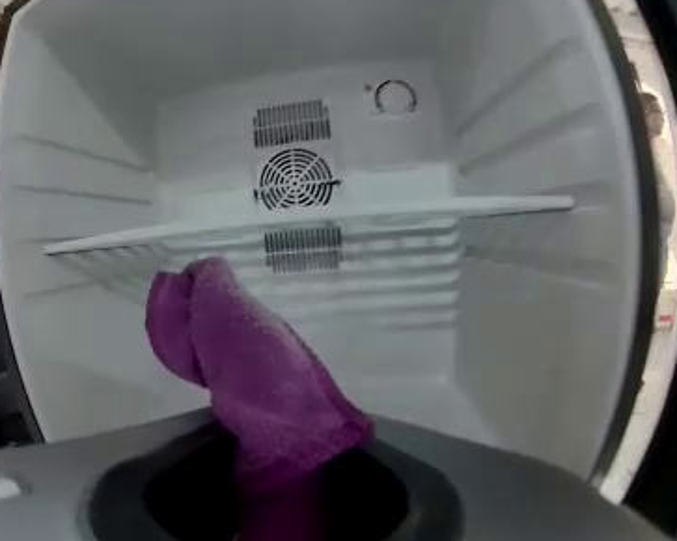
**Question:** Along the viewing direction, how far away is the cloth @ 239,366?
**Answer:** 3.4 in

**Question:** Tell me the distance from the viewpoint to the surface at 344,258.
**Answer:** 12.3 in

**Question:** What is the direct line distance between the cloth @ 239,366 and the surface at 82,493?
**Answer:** 2.2 in

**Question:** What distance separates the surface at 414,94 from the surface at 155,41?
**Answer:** 10.6 in

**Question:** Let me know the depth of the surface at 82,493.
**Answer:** 1.4 in

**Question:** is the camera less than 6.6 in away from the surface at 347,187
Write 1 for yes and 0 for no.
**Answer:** 0

